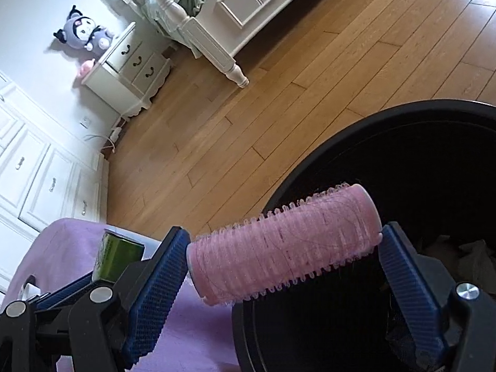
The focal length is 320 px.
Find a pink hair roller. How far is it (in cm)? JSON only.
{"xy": [247, 260], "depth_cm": 10.7}
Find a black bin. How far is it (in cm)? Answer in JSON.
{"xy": [464, 170], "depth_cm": 26.3}
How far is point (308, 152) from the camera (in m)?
0.986
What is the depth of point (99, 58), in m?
2.390
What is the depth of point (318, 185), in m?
0.291
